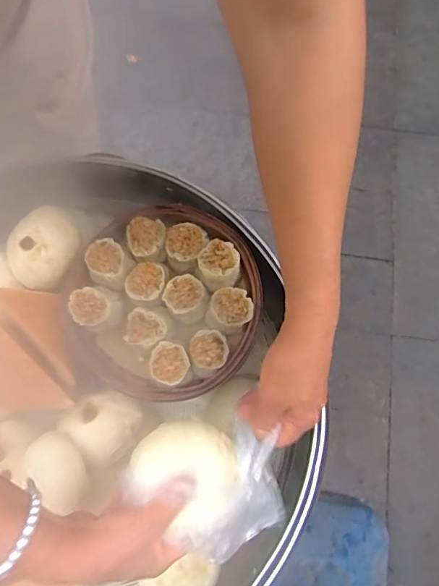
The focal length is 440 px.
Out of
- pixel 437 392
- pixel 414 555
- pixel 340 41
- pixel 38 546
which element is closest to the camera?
pixel 340 41

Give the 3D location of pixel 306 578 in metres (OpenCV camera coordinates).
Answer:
(0.156, 0.513, 0.774)

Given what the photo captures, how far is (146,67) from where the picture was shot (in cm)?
139.5

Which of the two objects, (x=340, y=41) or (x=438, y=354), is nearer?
(x=340, y=41)

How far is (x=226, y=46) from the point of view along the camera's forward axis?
1350 mm

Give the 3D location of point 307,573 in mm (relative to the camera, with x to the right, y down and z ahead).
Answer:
(159, 507, 779)

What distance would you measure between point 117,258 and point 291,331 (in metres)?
0.20

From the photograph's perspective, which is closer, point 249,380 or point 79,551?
point 79,551

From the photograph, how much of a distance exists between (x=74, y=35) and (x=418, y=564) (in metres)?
1.21

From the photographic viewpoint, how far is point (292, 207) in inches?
11.72

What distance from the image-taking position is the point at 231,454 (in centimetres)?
38.5

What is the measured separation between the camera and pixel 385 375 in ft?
3.61

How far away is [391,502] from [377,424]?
17.6 centimetres

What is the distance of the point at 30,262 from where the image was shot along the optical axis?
0.48 metres

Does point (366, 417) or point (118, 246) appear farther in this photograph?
point (366, 417)

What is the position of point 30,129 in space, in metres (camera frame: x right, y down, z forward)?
(-0.248, -0.214, 0.573)

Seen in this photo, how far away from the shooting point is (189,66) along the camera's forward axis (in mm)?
1378

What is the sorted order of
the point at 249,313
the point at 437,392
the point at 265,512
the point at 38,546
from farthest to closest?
the point at 437,392 > the point at 249,313 > the point at 265,512 > the point at 38,546

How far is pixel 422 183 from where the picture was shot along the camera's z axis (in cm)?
125.8

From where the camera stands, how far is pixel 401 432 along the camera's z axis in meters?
1.06

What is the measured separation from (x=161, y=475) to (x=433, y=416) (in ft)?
3.08

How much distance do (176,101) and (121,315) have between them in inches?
43.98

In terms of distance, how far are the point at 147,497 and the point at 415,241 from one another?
1.10m
